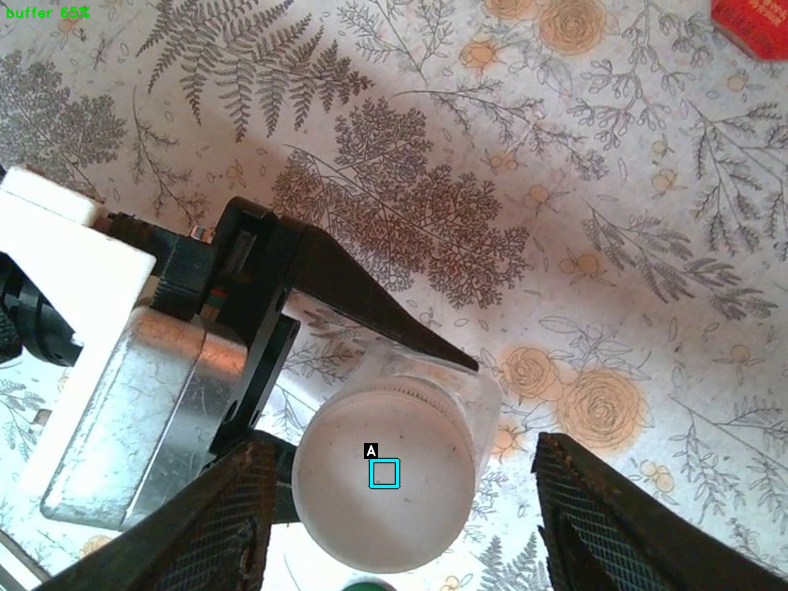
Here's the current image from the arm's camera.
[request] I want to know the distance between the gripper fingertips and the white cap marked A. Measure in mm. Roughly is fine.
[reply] About 8 millimetres straight-line.
